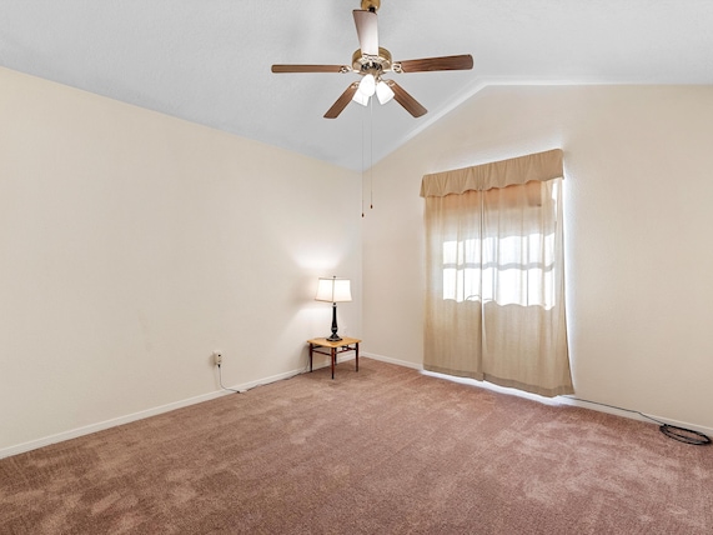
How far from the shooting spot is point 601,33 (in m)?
2.39

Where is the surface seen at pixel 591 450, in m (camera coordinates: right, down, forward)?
(1.56, 1.21, 2.45)

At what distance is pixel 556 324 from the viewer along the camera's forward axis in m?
3.25

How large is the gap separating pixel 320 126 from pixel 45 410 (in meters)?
3.22

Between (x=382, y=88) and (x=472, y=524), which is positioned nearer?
(x=472, y=524)

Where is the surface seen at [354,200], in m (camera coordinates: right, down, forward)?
(-0.03, -0.87, 4.82)

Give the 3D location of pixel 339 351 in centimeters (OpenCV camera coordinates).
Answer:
(-21, 103, 453)

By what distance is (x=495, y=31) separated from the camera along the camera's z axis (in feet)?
8.74

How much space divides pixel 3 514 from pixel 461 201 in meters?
3.98

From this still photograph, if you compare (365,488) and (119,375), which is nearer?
(365,488)

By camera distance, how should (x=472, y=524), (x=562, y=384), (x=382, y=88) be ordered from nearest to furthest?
1. (x=472, y=524)
2. (x=382, y=88)
3. (x=562, y=384)

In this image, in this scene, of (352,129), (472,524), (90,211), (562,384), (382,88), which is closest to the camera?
(472,524)

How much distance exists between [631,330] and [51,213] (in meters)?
4.38

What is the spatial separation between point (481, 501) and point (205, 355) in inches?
98.9

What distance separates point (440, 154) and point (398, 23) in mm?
1737

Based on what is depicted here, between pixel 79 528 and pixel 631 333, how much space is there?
12.3 ft

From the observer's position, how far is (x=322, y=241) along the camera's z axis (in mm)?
4415

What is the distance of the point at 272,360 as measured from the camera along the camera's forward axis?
153 inches

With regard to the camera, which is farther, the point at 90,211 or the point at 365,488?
the point at 90,211

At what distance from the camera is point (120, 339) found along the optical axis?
2857 millimetres

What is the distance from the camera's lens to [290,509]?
74.2 inches

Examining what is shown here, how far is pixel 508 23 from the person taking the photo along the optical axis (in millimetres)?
2506

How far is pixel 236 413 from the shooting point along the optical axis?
3.07m
